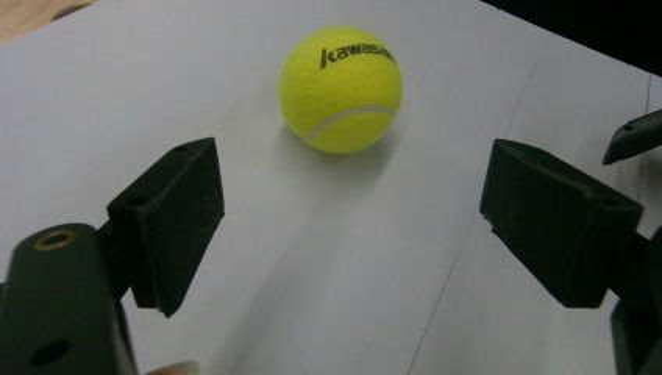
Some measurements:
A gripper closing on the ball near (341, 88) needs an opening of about 6.3 cm.
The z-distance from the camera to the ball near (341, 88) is 15.8 cm.
